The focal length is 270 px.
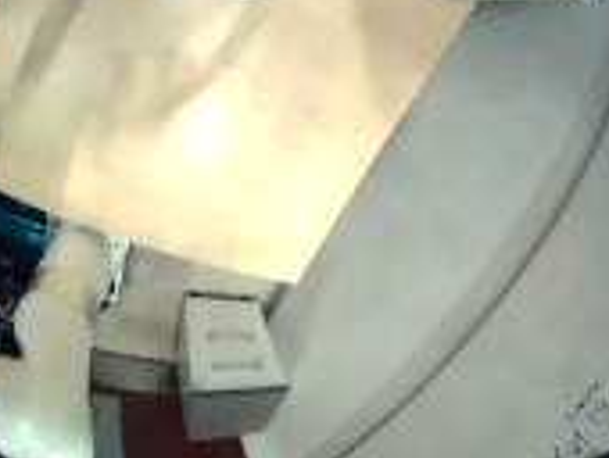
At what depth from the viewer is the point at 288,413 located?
1.130 metres

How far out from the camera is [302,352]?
3.744 feet

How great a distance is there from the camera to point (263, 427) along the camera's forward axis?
1.181 meters

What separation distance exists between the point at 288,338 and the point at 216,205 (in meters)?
1.045

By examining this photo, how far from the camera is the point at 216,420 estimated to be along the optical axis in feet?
3.294

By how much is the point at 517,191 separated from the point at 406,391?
2.193 ft

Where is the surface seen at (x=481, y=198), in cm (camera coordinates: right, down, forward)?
(49.1, -8.2, 64.2)

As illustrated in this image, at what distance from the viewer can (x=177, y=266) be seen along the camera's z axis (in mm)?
1236

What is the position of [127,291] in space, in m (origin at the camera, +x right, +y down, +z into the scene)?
(-0.894, 0.315, 1.230)

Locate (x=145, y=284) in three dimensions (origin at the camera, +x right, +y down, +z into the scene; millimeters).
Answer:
(-786, 273, 1236)

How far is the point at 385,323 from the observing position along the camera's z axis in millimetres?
829

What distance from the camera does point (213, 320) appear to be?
121.7 centimetres

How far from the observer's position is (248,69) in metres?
0.284

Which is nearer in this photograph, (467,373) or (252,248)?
(252,248)

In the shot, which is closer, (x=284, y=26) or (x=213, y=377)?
(x=284, y=26)

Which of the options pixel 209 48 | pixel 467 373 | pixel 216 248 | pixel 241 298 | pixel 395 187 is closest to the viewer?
pixel 209 48

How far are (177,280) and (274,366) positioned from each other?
611 millimetres

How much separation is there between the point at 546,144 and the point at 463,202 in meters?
0.286

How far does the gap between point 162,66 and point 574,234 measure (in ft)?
2.670

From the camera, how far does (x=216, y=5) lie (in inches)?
9.18

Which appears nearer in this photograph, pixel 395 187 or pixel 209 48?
pixel 209 48

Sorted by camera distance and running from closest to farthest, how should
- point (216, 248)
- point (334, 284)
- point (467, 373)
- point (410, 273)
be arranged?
point (216, 248)
point (467, 373)
point (410, 273)
point (334, 284)

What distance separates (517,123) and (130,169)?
885 mm
